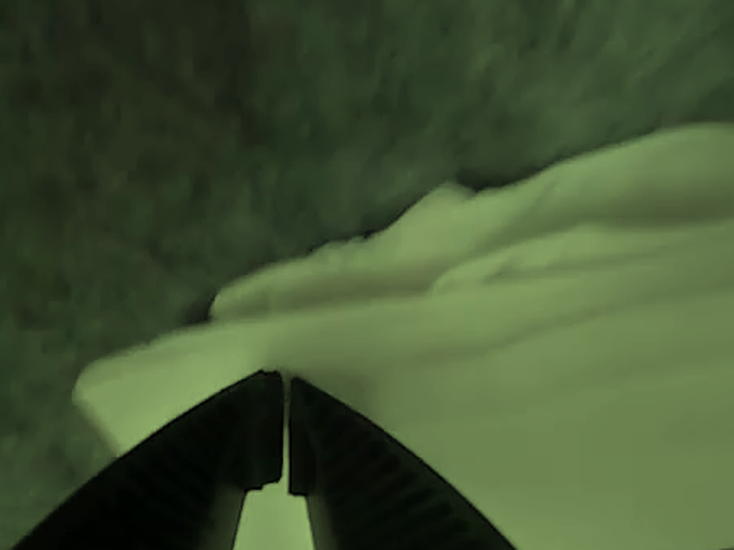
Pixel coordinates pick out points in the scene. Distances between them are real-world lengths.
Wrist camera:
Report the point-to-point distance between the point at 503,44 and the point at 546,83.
around 1.1cm

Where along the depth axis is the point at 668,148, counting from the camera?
around 14.5cm

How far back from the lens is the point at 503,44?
around 13.6cm

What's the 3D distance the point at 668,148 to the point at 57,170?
around 11.9cm

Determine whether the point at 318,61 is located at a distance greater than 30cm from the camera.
nope

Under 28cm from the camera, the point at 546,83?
yep

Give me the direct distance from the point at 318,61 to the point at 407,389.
around 6.6cm

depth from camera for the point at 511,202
around 14.7cm

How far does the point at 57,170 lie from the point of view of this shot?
around 14.3cm

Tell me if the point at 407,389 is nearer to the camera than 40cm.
yep

